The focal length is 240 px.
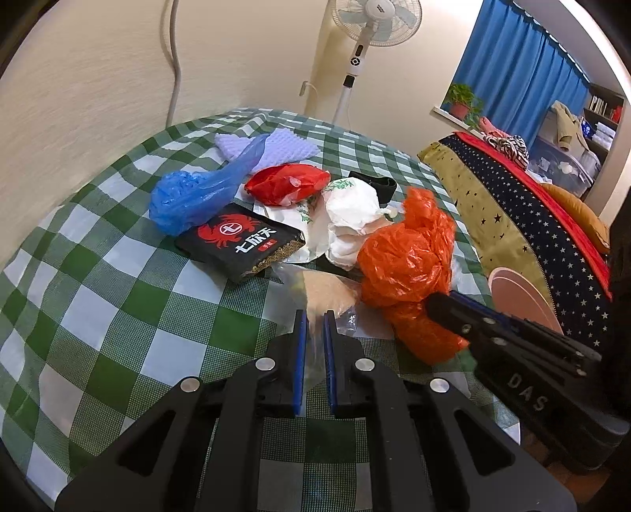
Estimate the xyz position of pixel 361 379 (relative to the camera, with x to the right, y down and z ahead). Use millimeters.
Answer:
(16, 41, 74)

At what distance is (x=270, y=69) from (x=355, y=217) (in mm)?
646

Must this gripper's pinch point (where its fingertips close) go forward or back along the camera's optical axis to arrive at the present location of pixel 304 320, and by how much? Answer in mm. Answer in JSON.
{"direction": "back", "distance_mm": 18}

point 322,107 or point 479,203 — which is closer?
point 479,203

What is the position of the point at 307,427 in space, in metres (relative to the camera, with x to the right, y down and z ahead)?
(-0.004, 0.089, 0.104)

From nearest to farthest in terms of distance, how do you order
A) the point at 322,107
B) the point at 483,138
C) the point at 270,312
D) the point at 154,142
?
1. the point at 270,312
2. the point at 154,142
3. the point at 483,138
4. the point at 322,107

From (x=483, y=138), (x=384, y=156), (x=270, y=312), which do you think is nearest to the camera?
(x=270, y=312)

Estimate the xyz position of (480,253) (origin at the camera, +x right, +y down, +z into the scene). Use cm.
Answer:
(43.4, -1.1, 53.2)

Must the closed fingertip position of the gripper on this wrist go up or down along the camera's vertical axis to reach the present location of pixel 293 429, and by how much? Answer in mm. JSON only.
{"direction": "down", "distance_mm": 54}

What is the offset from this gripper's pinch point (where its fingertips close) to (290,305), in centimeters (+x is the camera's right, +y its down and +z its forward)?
(-1.6, -0.3, 2.8)

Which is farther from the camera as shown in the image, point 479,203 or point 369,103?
point 369,103

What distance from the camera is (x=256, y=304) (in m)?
0.15

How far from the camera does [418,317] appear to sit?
140 millimetres

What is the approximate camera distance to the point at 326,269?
0.618 feet

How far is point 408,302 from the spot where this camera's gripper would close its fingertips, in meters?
0.06

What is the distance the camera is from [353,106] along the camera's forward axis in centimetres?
126.5

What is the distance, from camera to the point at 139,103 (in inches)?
7.67

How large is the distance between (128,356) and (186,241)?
0.09 m

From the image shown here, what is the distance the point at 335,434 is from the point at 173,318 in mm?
113

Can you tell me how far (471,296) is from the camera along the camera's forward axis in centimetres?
21.0

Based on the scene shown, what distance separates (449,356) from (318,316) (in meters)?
0.10

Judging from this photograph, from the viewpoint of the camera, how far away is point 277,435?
97 mm

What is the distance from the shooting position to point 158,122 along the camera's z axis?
0.25 metres

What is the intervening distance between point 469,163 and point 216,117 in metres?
0.81

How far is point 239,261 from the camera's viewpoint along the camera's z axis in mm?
153

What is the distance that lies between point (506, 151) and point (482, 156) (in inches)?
8.64

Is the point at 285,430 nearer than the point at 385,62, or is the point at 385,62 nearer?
the point at 285,430
